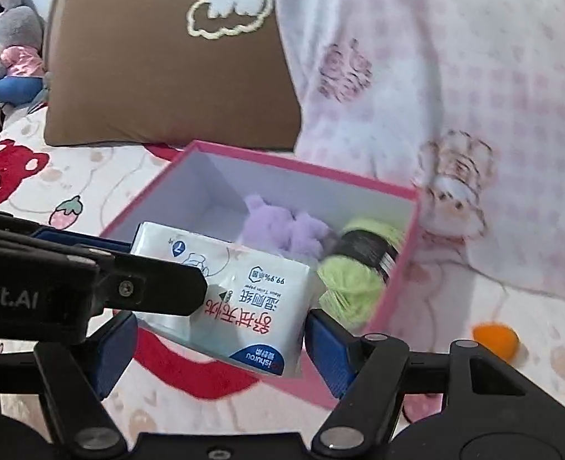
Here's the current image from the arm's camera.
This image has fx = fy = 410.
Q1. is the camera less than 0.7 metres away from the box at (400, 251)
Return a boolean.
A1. true

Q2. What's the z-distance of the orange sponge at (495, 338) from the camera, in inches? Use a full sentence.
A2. The distance between the lens and the orange sponge at (495, 338) is 13.9 inches.

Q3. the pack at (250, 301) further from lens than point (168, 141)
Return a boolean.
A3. false

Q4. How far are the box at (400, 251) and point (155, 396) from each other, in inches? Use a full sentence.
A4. The Euclidean distance from the box at (400, 251) to point (155, 396) measures 10.6 inches.

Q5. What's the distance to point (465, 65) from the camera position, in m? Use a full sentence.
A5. The z-distance from the camera to point (465, 65) is 0.391 metres.

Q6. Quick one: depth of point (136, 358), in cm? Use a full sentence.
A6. From the lens, point (136, 358) is about 40.3 centimetres away.

